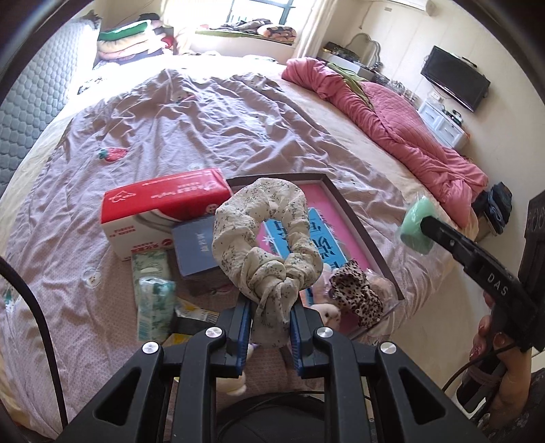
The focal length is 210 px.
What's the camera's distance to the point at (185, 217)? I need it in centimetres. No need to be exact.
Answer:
Somewhere near 25 cm.
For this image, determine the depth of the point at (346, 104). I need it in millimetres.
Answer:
Somewhere near 797 mm.
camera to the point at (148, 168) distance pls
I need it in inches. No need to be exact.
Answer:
Its depth is about 14 in.
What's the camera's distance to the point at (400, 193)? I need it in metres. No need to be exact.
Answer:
0.48 m, roughly.
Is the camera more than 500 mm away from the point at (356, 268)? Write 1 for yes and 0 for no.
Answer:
0
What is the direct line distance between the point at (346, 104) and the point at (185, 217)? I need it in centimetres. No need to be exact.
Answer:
I'd say 94 cm.
